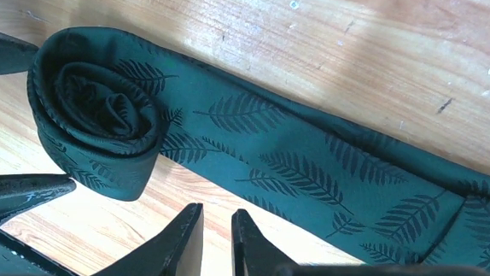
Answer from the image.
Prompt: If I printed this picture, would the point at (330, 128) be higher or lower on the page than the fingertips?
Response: Higher

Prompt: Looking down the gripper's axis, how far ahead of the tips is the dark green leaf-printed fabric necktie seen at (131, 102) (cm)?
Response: Approximately 4.5 centimeters

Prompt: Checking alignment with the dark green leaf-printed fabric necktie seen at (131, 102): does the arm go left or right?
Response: Left

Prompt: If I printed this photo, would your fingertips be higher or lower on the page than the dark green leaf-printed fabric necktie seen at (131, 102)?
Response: Lower

